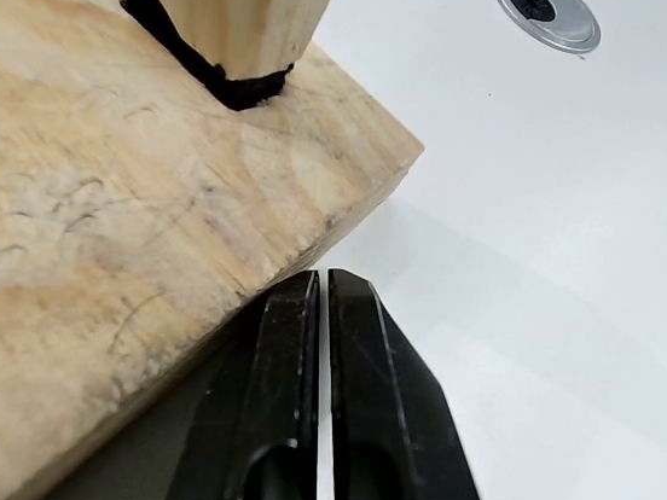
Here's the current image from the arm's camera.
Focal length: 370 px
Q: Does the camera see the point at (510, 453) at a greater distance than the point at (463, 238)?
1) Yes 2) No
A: 2
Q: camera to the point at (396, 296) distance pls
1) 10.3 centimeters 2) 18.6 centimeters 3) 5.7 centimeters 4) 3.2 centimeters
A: 1
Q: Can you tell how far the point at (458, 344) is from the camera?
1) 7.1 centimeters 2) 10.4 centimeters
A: 2
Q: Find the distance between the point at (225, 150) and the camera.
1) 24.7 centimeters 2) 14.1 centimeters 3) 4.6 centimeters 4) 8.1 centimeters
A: 4
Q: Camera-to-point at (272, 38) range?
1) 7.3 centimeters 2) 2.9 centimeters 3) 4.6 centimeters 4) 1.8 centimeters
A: 1
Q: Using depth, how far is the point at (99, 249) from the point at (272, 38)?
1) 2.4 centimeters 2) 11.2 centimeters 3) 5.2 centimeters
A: 3
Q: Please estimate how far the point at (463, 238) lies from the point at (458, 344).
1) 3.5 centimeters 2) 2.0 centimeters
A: 1
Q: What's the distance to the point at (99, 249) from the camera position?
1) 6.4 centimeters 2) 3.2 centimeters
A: 1
